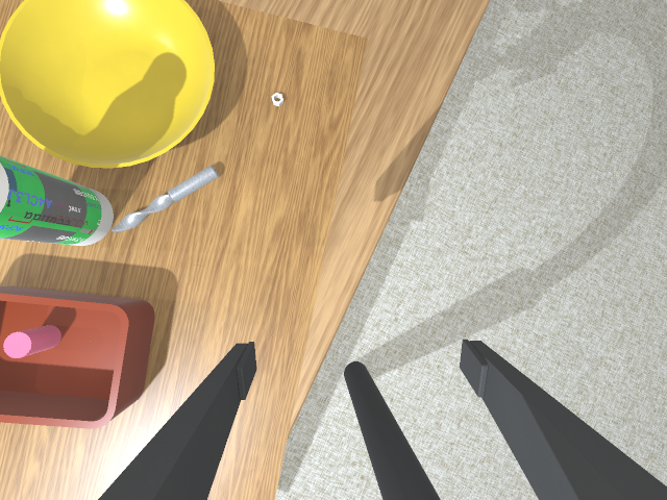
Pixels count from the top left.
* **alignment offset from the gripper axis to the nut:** left: 6.2 centimetres / up: 14.3 centimetres
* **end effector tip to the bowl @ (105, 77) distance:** 32.2 centimetres
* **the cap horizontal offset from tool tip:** left: 23.8 centimetres
